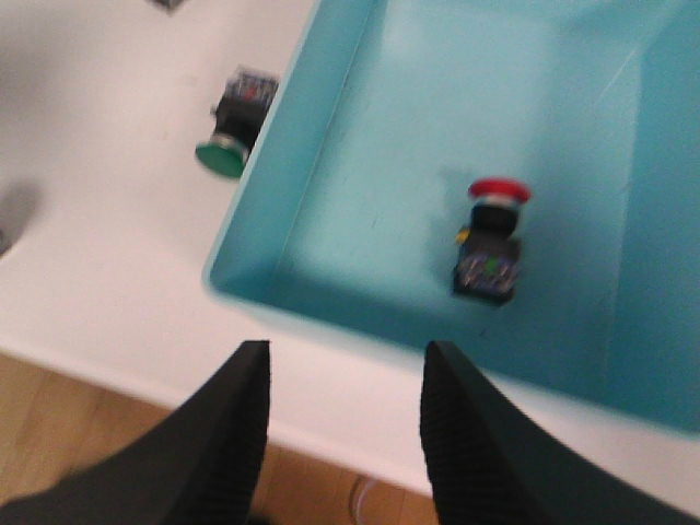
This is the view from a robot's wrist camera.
In this photo, of the spot at column 373, row 49 and the spot at column 236, row 500, the one closer to the camera is the spot at column 236, row 500.
The distance from the camera to the spot at column 481, row 172 comes out to 39cm.
In this image, the depth of the spot at column 525, row 152 is roughly 39cm.
In the depth comparison of the spot at column 231, row 417 and the spot at column 164, row 314, the closer one is the spot at column 231, row 417.
Along the camera's viewing axis, the spot at column 304, row 164 is 37cm out.
